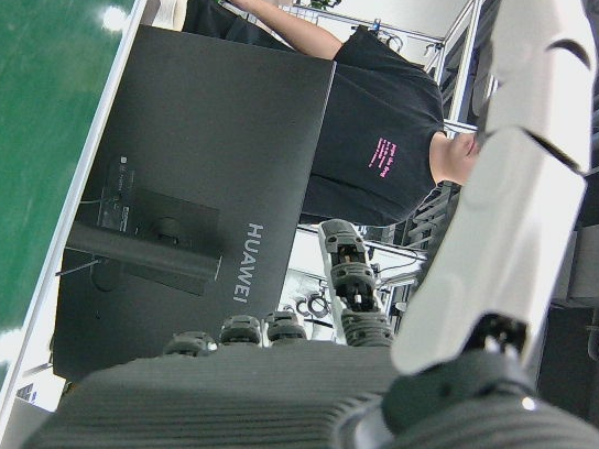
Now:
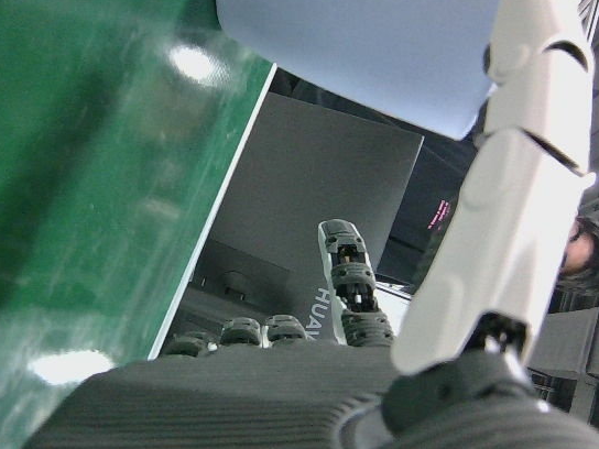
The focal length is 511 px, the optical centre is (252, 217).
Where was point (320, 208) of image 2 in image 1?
[243, 147]
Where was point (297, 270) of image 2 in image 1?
[227, 208]
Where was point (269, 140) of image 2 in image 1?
[185, 81]
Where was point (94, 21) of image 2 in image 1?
out of view
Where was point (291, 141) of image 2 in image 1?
[206, 80]
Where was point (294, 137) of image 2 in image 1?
[209, 75]
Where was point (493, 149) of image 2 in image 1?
on the gripper
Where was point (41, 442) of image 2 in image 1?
on the gripper
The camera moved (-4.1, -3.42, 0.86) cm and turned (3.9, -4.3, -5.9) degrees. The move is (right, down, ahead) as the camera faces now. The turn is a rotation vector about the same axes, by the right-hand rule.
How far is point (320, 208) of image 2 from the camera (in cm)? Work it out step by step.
In image 1: (243, 147)
Lens distortion: small
With the camera's turn undone = (243, 147) rotated by (-3.9, 4.3, 5.9) degrees = (287, 183)
Disparity in x = 287 - 320 = -33 px
Pixels from centre = 287 - 252 = 35 px
Depth = (focal length × move right - pixels from centre × move ahead) / disparity = (511 × (-4.1) - 35 × 0.86) / (-33) = (-2095.1 - 30.1) / (-33) = -2125.2 / (-33) = 64.4 cm
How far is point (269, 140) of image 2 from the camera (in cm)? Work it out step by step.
In image 1: (185, 81)
Lens distortion: small
With the camera's turn undone = (185, 81) rotated by (-3.9, 4.3, 5.9) degrees = (237, 114)
Disparity in x = 237 - 269 = -32 px
Pixels from centre = 237 - 252 = -15 px
Depth = (focal length × move right - pixels from centre × move ahead) / disparity = (511 × (-4.1) - (-15) × 0.86) / (-32) = (-2095.1 - (-12.9)) / (-32) = -2082.2 / (-32) = 65.1 cm
